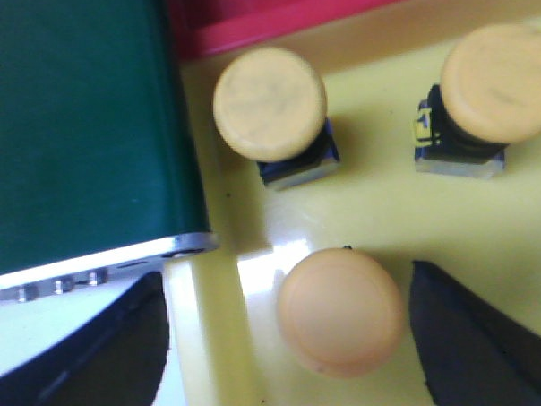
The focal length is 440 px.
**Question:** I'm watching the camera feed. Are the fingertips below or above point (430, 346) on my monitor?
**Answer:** above

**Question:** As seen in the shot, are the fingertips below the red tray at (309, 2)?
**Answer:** yes

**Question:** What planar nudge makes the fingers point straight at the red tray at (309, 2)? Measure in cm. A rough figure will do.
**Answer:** right: 1 centimetre / up: 8 centimetres

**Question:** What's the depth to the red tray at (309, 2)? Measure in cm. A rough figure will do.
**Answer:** 21 centimetres

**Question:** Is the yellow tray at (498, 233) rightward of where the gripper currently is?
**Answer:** yes

